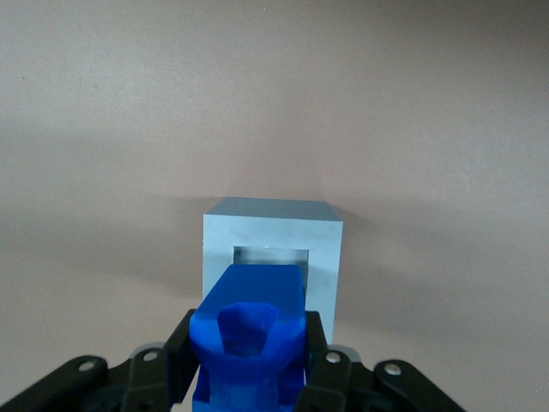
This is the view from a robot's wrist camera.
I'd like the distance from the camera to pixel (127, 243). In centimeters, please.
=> 29.9 cm.
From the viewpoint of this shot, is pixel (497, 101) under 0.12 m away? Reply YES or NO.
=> NO.
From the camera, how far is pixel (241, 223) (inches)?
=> 8.4 in.
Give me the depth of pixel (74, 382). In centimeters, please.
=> 9.1 cm.
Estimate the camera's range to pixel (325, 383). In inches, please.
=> 3.6 in.
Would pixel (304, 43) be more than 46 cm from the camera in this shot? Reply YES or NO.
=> NO.
